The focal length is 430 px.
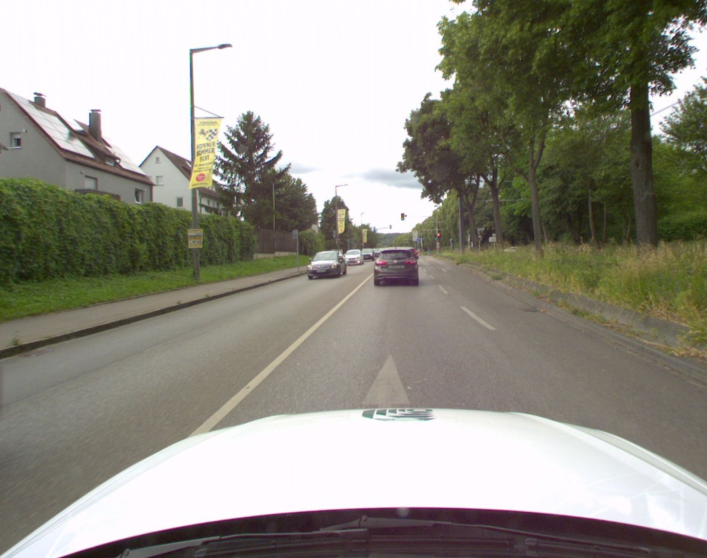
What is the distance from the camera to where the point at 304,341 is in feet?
24.1

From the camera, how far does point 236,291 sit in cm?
1809

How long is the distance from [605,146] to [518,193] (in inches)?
817

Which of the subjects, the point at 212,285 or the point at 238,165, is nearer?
the point at 212,285

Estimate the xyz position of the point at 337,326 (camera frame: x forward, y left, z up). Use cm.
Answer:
(851, 28, -89)

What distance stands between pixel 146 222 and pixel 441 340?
681 inches

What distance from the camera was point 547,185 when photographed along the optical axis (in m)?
41.3

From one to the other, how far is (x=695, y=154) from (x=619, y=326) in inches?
1022

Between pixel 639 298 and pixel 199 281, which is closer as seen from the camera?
pixel 639 298

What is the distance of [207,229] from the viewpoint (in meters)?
26.0

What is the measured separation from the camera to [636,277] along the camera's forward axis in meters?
7.27

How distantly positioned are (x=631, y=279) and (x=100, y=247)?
57.3ft

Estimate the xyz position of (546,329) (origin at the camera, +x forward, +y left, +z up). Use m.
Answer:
(7.54, -3.44, -0.88)

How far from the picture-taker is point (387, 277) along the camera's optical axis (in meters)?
16.3

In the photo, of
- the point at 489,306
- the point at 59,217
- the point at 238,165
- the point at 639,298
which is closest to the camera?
the point at 639,298

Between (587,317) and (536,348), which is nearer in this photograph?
(536,348)

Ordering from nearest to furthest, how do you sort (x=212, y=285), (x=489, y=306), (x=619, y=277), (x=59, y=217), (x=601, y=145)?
(x=619, y=277)
(x=489, y=306)
(x=59, y=217)
(x=212, y=285)
(x=601, y=145)

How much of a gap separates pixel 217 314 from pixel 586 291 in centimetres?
910

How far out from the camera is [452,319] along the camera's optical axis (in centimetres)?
885

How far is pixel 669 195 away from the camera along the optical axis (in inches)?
1198

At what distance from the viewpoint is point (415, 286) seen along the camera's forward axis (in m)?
16.4

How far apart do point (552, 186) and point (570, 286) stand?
33.9m

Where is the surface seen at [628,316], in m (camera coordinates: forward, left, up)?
(7.07, -4.67, -0.64)
